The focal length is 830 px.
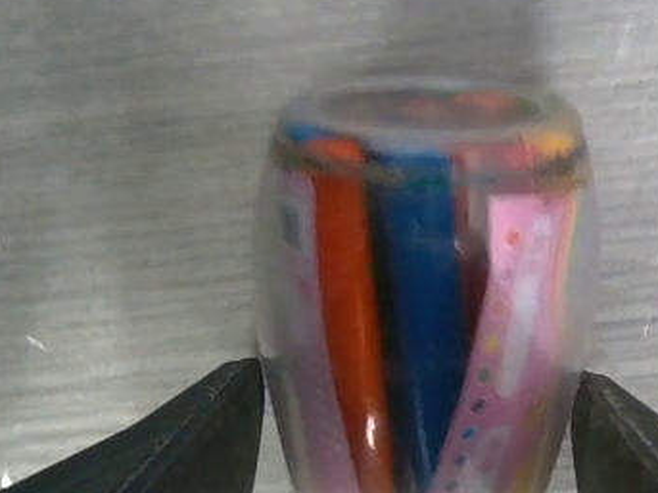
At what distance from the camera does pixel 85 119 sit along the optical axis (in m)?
0.148

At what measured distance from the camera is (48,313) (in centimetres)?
16.0

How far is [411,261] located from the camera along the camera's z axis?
10.8 centimetres

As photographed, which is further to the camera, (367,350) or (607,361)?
(607,361)

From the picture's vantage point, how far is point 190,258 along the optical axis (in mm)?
153

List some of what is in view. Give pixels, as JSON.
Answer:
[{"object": "clear pen bottle", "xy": [428, 315]}]

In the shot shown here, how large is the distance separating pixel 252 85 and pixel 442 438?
0.219 ft

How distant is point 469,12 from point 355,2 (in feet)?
0.060

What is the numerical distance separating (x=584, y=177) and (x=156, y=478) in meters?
0.078

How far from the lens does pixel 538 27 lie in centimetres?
13.3

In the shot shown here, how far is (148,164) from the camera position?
14.9cm

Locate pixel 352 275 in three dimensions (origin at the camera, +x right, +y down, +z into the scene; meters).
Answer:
(0.003, 0.004, 0.111)

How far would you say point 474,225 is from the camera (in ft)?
0.348

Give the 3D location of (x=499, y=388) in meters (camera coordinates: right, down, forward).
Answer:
(0.024, 0.020, 0.113)

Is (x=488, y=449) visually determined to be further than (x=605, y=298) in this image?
No

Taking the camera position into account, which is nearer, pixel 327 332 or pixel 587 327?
pixel 327 332

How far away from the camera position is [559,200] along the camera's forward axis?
0.374 feet

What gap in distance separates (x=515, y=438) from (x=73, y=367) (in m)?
0.088
